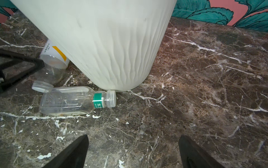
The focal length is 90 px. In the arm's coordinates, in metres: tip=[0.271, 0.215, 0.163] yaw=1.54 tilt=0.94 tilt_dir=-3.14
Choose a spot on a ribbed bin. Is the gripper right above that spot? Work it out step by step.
Ribbed bin: pixel (101, 43)
Going straight down, the gripper lands at: (134, 139)
Offset right in the picture ≈ -0.034 m
Offset up in the picture ≈ 0.095 m
Picture right, in the arm's axes = (cos(yaw), sin(yaw)) = (cos(1.54), sin(1.54)) = (0.031, 1.000)
Picture up, in the arm's axes = (-sin(yaw), cos(yaw)) = (-1.000, 0.031)
Move = offset right × picture right + offset up × picture up = -0.034 × (0.031, 1.000) + 0.095 × (-1.000, 0.031) = (-0.096, -0.031) m
New position = tip + move = (0.271, 0.215) + (-0.096, -0.031) = (0.175, 0.184) m
Distance to move = √((-0.096)² + (-0.031)²) = 0.101 m
Lined up (within 0.02 m)? 0.101 ≥ 0.02, so no
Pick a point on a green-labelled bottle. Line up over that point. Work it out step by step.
Green-labelled bottle: pixel (69, 100)
Going straight down, the gripper lands at: (134, 139)
Offset right in the picture ≈ -0.143 m
Offset up in the picture ≈ 0.073 m
Picture right, in the arm's axes = (cos(yaw), sin(yaw)) = (cos(1.54), sin(1.54)) = (0.031, 1.000)
Picture up, in the arm's axes = (-sin(yaw), cos(yaw)) = (-1.000, 0.031)
Move = offset right × picture right + offset up × picture up = -0.143 × (0.031, 1.000) + 0.073 × (-1.000, 0.031) = (-0.077, -0.141) m
New position = tip + move = (0.271, 0.215) + (-0.077, -0.141) = (0.194, 0.074) m
Distance to move = √((-0.077)² + (-0.141)²) = 0.161 m
Lined up to begin with (within 0.02 m)? 0.161 ≥ 0.02, so no
